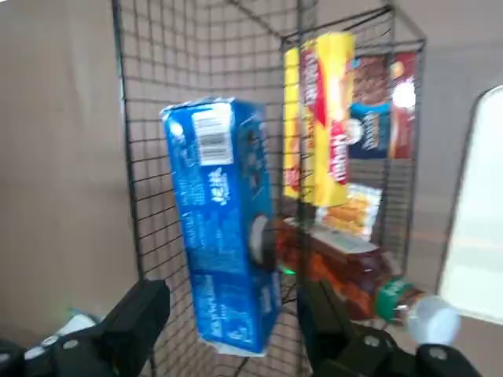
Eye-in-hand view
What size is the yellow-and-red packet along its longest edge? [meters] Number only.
0.195

